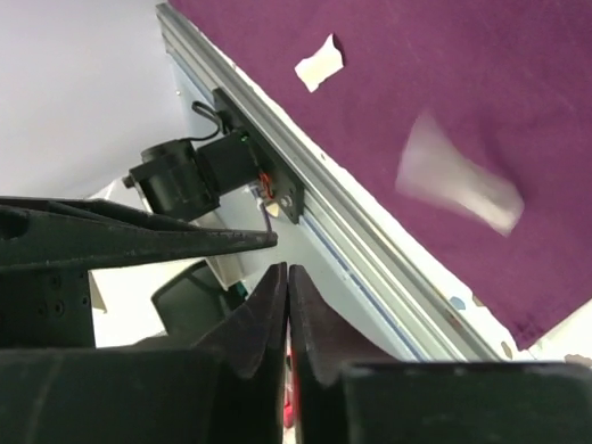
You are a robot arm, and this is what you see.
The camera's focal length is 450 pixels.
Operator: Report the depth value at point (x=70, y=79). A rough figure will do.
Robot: Looks like 65cm.
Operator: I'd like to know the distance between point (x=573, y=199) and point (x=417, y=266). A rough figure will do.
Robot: Approximately 16cm.
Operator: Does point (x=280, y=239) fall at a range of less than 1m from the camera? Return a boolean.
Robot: True
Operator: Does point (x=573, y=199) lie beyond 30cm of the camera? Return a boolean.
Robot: False
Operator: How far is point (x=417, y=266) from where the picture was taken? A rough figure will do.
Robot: Point (x=417, y=266) sits about 35cm away.
